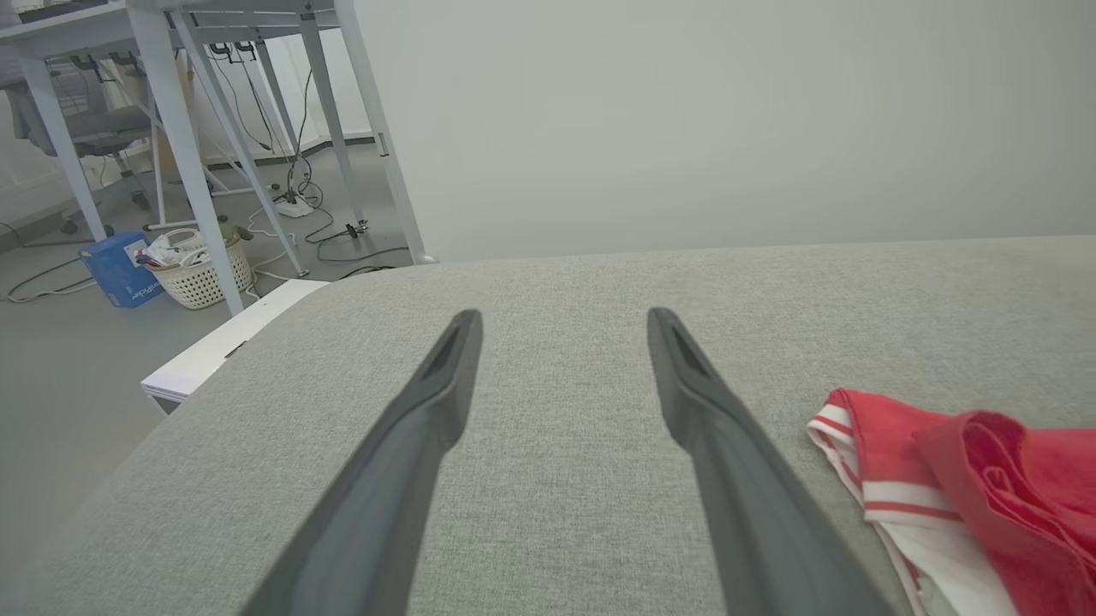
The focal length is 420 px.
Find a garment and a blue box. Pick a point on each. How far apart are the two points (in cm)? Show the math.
Garment: at (985, 478), depth: about 14.0 cm
Blue box: at (116, 270), depth: about 125.4 cm
Gap across the image: about 152.0 cm
Depth gap = 125.4 - 14.0 = 111.4 cm
Total distance = sqrt(gap across the image^2 + depth gap^2) = sqrt(152.0^2 + 111.4^2) = 188.5 cm
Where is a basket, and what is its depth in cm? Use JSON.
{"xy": [200, 275], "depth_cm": 117.6}
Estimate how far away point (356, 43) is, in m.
0.570
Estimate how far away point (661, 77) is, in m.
0.532
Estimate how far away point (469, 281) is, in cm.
41.5
